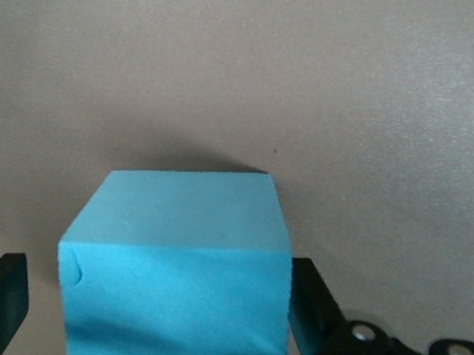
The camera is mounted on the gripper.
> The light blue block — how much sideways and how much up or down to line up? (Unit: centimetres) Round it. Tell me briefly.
1 centimetre right and 3 centimetres up.
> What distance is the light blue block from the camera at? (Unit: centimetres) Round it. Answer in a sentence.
The depth is 11 centimetres.
